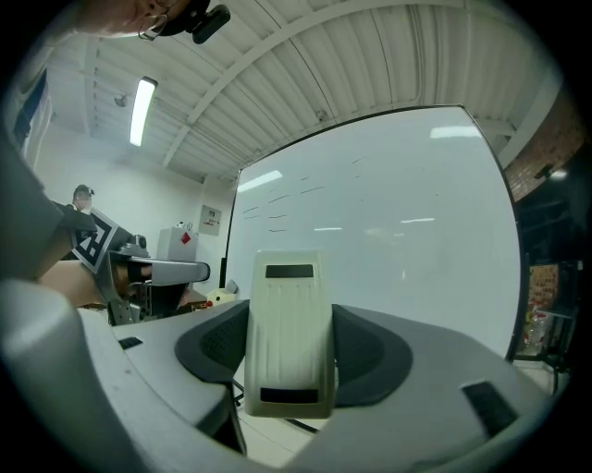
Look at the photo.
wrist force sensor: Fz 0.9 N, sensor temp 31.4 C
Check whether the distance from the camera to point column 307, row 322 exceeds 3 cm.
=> yes
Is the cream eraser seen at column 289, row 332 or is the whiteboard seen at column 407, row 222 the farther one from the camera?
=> whiteboard
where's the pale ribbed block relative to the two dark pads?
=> between the two dark pads
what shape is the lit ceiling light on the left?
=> It's a long, narrow rectangle.
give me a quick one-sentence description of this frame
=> A gripper with dark pads holds a pale ribbed block in front of a large whiteboard, with people and equipment off to the left.
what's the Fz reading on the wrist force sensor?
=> Fz reads 0.9 N.
